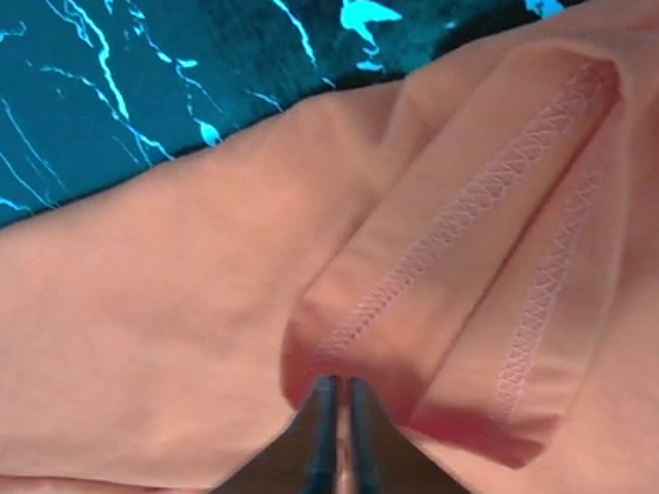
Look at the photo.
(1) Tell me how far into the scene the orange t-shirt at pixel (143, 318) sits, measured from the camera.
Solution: From the viewpoint of this photo, the orange t-shirt at pixel (143, 318) is 23.0 centimetres away.
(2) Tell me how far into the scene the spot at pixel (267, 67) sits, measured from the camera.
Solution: From the viewpoint of this photo, the spot at pixel (267, 67) is 16.2 centimetres away.
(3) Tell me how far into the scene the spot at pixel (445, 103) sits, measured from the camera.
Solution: From the viewpoint of this photo, the spot at pixel (445, 103) is 13.3 centimetres away.
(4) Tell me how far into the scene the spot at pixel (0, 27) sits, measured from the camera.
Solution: From the viewpoint of this photo, the spot at pixel (0, 27) is 19.6 centimetres away.
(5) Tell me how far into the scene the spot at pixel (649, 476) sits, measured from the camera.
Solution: From the viewpoint of this photo, the spot at pixel (649, 476) is 15.3 centimetres away.
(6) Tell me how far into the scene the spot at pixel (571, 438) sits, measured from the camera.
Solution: From the viewpoint of this photo, the spot at pixel (571, 438) is 15.7 centimetres away.
